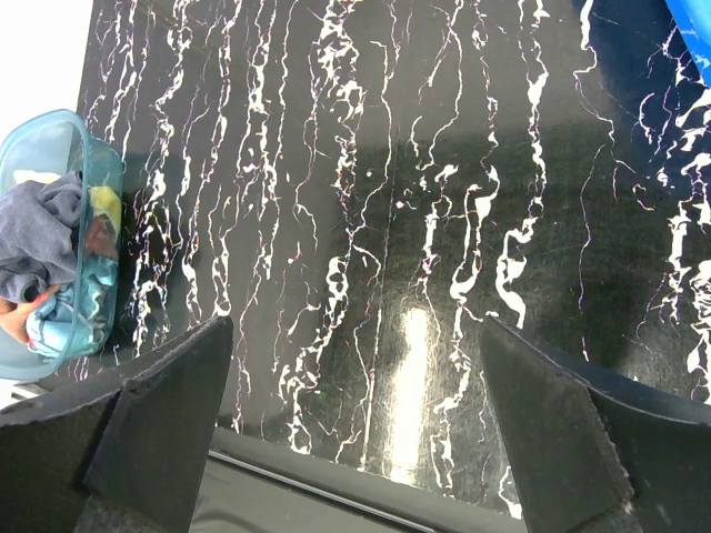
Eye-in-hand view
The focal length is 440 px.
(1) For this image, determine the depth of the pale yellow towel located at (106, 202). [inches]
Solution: 23.4 in.
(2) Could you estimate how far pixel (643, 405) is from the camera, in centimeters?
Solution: 7.5 cm.
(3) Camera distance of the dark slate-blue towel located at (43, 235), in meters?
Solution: 0.498 m.
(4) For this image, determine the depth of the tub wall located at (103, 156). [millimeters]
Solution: 598 mm.
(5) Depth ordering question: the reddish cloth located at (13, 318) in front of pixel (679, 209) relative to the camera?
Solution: No.
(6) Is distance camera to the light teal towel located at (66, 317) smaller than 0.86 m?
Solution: Yes.
